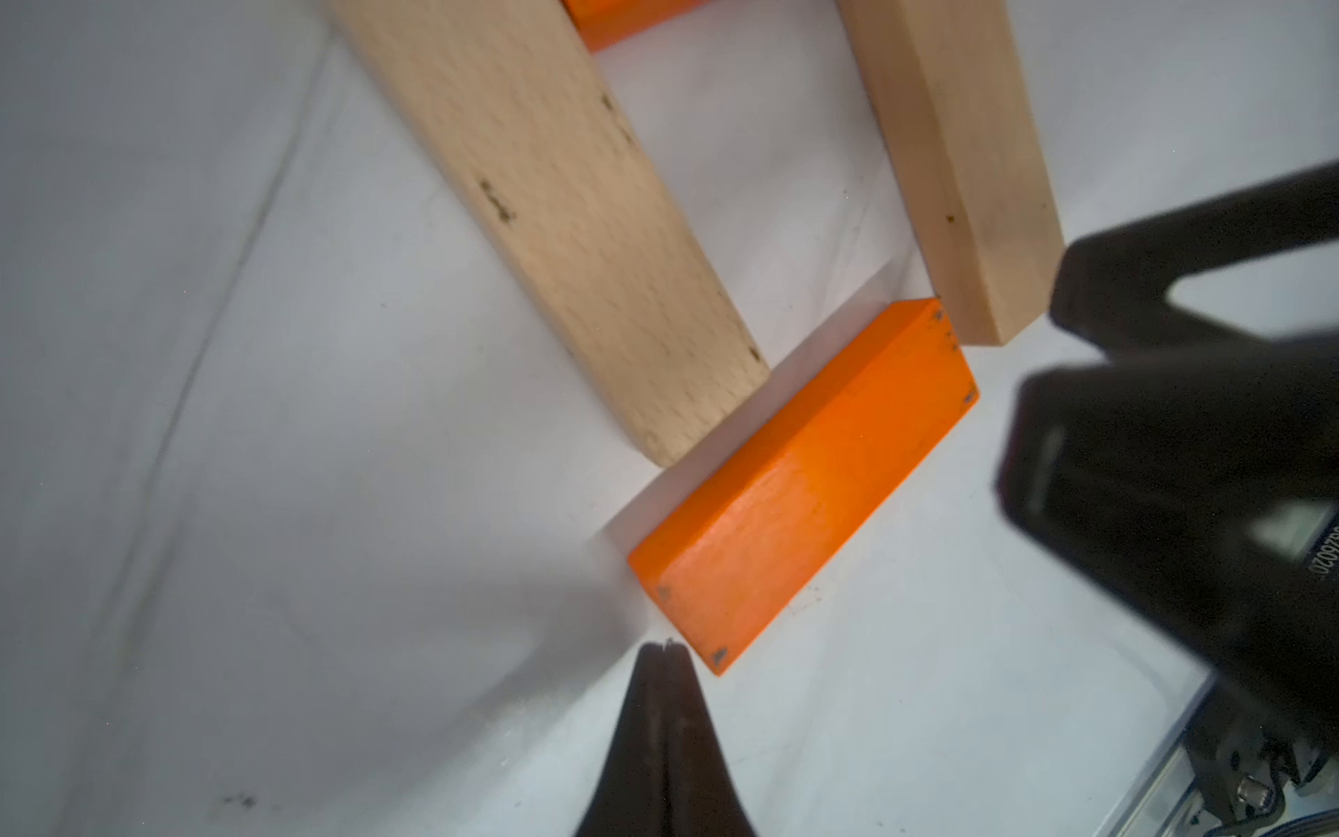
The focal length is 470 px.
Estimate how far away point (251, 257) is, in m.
0.074
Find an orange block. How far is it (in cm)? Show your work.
Position in the image: (769, 518)
Edges: (670, 618), (957, 343)
Size in pixels = √((957 - 670)² + (618 - 343)²) = 397 px
Actual size ≈ 8.7 cm
Distance = focal length × actual size / size in pixels = 470 × 8.7 / 397 = 10.3 cm
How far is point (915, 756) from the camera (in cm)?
14.2
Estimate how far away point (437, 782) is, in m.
0.095
